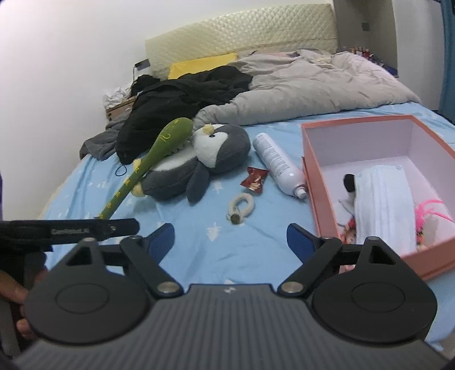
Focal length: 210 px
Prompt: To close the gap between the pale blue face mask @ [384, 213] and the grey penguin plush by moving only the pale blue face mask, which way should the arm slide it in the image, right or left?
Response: left

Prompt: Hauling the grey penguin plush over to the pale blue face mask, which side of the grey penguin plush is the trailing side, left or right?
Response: left

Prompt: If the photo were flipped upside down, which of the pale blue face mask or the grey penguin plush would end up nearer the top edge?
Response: the pale blue face mask

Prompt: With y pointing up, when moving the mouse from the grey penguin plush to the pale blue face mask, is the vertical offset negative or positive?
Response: negative

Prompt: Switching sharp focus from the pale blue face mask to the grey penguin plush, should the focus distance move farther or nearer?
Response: farther

